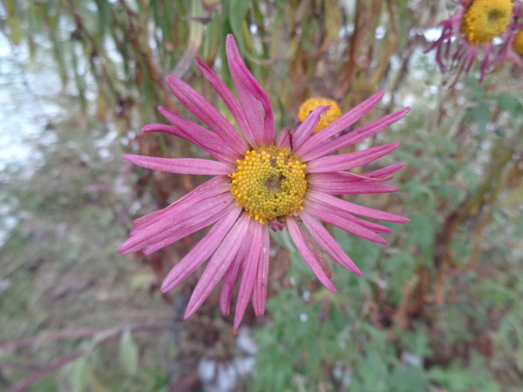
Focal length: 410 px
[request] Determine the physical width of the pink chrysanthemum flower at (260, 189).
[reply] Around 0.064 m across.
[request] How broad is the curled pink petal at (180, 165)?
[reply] About 0.003 m across.
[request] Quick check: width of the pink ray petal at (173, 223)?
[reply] Just about 0.005 m.
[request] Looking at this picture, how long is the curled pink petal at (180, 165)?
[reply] I'd put the curled pink petal at (180, 165) at 0.026 m.
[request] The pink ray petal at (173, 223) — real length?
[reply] I'd guess 0.028 m.
